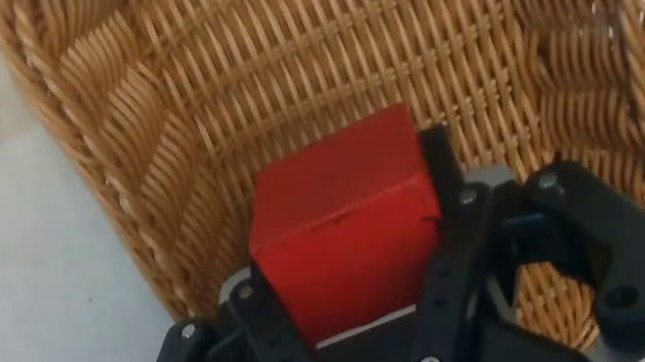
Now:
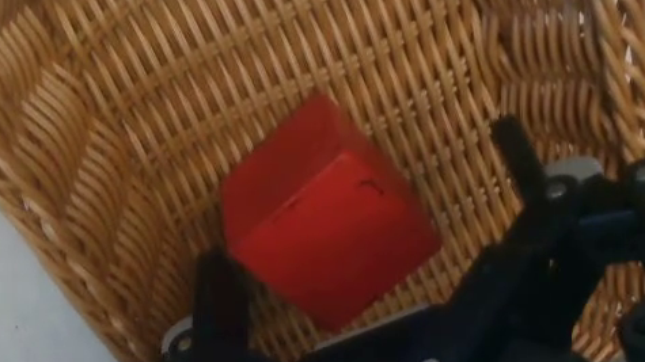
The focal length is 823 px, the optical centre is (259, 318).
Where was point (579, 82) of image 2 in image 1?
[609, 91]
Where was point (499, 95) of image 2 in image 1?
[538, 103]
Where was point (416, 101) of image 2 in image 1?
[460, 106]
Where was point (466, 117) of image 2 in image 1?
[507, 123]
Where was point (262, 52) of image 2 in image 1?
[321, 57]
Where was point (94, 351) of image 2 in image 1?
[157, 326]
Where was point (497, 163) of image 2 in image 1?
[534, 165]
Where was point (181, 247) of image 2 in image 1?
[239, 230]
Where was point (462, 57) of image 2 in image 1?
[504, 67]
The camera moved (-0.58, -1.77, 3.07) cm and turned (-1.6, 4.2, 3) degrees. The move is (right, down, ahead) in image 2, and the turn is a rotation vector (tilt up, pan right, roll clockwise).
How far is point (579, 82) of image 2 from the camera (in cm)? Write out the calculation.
Match in image 1: (609, 91)
Lens distortion: small
Without the rotation = (609, 91) rotated by (1.6, -4.2, -3) degrees = (530, 56)
Shift in x = 530 - 579 = -49 px
Pixels from centre = 530 - 259 = 271 px
Depth = (focal length * move right - pixels from centre * move ahead) / shift = (823 * (-0.58) - 271 * 3.07) / (-49) = (-477.34 - 831.97) / (-49) = -1309.31 / (-49) = 26.7 cm
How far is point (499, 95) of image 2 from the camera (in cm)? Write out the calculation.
Match in image 1: (538, 103)
Lens distortion: small
Without the rotation = (538, 103) rotated by (1.6, -4.2, -3) degrees = (462, 71)
Shift in x = 462 - 499 = -37 px
Pixels from centre = 462 - 259 = 203 px
Depth = (focal length * move right - pixels from centre * move ahead) / shift = (823 * (-0.58) - 203 * 3.07) / (-37) = (-477.34 - 623.21) / (-37) = -1100.55 / (-37) = 29.7 cm
